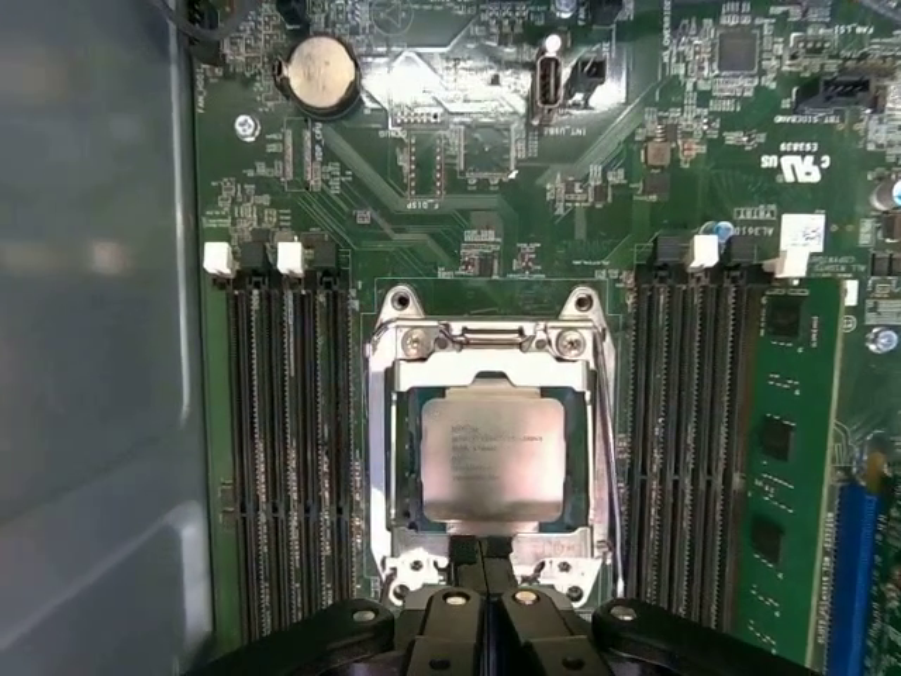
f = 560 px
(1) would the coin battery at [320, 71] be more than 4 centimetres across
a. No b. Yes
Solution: a.
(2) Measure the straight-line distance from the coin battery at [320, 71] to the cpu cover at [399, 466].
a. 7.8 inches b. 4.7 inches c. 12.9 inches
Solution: b.
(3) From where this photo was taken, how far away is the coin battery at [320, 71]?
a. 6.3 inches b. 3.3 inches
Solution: a.
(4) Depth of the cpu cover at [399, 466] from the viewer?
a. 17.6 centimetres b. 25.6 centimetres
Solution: a.
